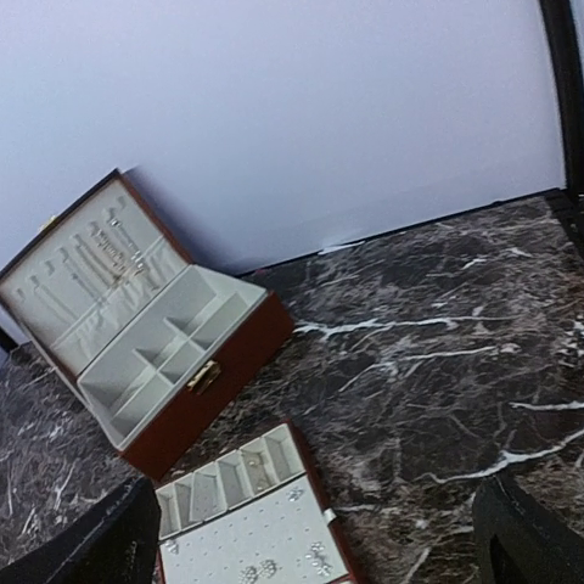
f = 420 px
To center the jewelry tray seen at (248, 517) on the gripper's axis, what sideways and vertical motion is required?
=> 2.1 in to the left, then 7.7 in down
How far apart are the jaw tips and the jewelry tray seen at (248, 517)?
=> 9.4 in
